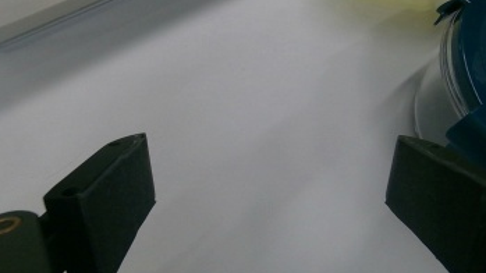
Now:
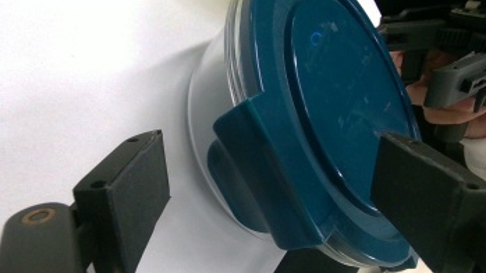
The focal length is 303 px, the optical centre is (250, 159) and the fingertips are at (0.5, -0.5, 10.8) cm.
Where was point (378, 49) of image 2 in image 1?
out of view
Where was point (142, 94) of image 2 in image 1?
[379, 122]
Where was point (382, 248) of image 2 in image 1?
out of view
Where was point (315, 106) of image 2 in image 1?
out of view
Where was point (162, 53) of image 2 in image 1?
[387, 90]
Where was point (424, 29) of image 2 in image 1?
out of view
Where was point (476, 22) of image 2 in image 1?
out of view
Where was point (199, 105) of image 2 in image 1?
[425, 120]
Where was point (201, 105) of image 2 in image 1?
[427, 119]
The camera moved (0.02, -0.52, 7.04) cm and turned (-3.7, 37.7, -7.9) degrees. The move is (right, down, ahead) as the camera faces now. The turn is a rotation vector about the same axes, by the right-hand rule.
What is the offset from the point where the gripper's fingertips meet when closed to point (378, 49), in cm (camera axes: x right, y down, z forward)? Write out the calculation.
In image 1: out of view, so can't triangulate
Estimated depth: about 17.5 cm
Right of the camera = (x - centre x) * depth / focal length = (378 - 250) * 17.5 / 303 = 7.4 cm
Down from the camera = (y - centre y) * depth / focal length = (49 - 159) * 17.5 / 303 = -6.4 cm
From the fingertips = (right, down, depth) - fingertips = (7.4, -6.4, 17.5) - (0.5, -0.5, 10.8) = (6.9, -5.9, 6.7) cm
Between the fingers? no
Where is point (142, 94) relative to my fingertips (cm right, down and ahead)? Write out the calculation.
In image 1: (379, 122)
Lens distortion: small
With the camera's turn undone = (379, 122) rotated by (3.7, -37.7, 7.9) degrees = (177, 107)
Parallax in x = 177 - 142 = 35 px
Pixels from centre = 177 - 250 = -73 px
Depth = (focal length * move right - pixels from centre * move ahead) / parallax = (303 * 0.02 - (-73) * 7.04) / 35 = (6.06 - (-513.92)) / 35 = 519.98 / 35 = 14.9 cm
Right of the camera = (x - centre x) * depth / focal length = (142 - 250) * 14.9 / 303 = -5.3 cm
Down from the camera = (y - centre y) * depth / focal length = (94 - 159) * 14.9 / 303 = -3.2 cm
From the fingertips = (right, down, depth) - fingertips = (-5.3, -3.2, 14.9) - (0.5, -0.5, 10.8) = (-5.8, -2.7, 4.1) cm
Between the fingers? no
